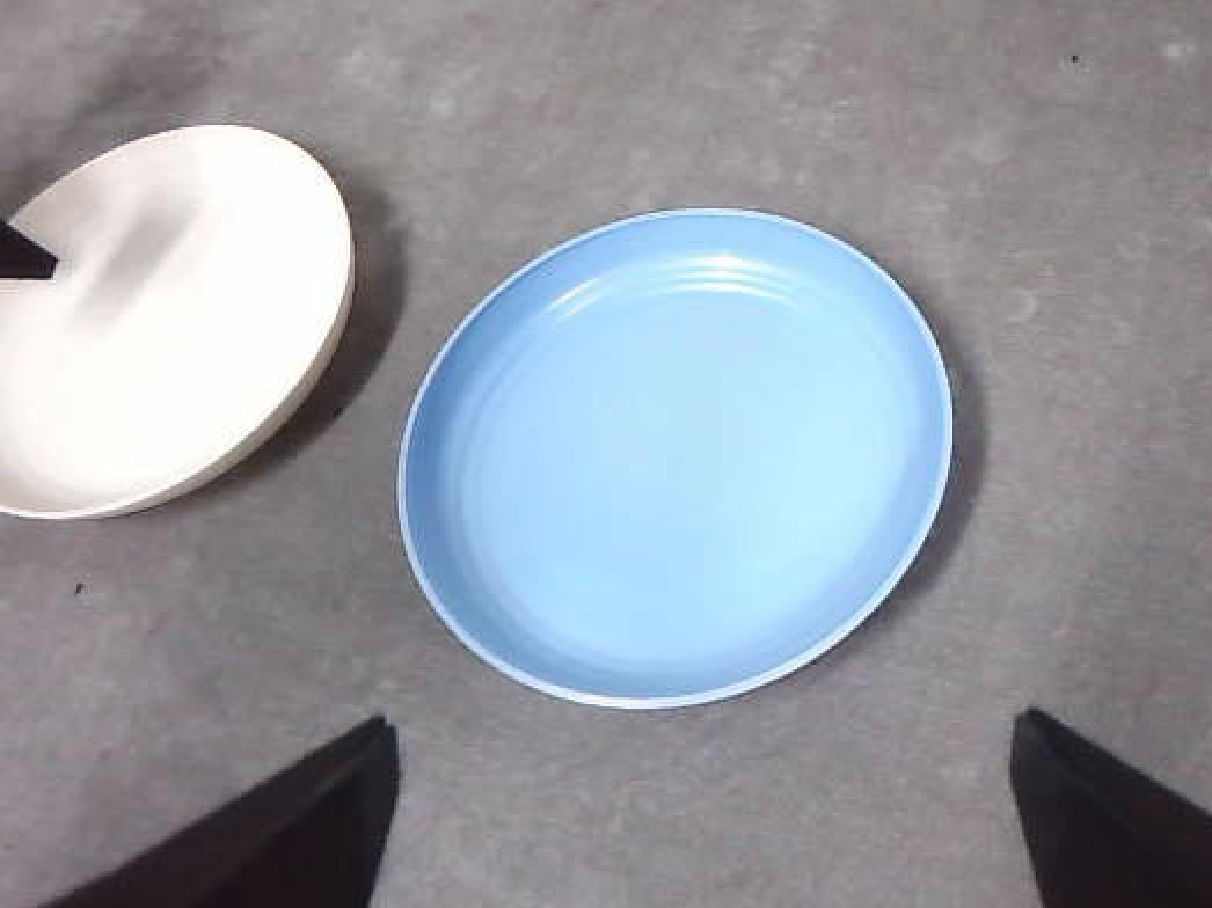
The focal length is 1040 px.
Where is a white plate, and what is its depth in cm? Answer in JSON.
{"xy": [156, 327], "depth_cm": 45.3}
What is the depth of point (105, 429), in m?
0.44
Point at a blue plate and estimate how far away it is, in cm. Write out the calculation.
Location: (675, 457)
Edges: (399, 459), (953, 459)
Apparent size = 953 - 399 = 554 px
True size ≈ 19.7 cm
Distance = focal length × true size / apparent size = 1040 × 19.7 / 554 = 37.0 cm
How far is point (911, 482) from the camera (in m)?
0.35
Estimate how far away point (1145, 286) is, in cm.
38.8
